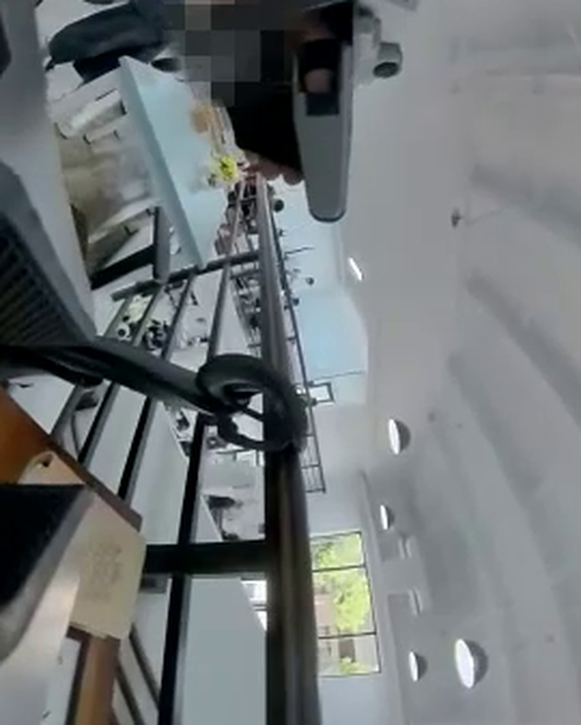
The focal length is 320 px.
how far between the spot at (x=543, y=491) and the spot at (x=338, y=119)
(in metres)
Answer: approx 4.49 m
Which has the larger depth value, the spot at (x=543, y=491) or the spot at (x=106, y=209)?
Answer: The more distant is the spot at (x=543, y=491).
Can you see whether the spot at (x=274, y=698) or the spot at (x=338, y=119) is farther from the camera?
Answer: That would be the spot at (x=274, y=698).
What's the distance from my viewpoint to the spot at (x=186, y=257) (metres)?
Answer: The spot at (x=186, y=257) sits about 1.23 m away.
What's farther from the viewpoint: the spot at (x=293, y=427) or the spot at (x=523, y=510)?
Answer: It's the spot at (x=523, y=510).
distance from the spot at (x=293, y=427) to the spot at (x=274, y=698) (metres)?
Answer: Best guess: 0.39 m.
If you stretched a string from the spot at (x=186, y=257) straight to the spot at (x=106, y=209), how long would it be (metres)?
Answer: Straight line: 1.15 m.
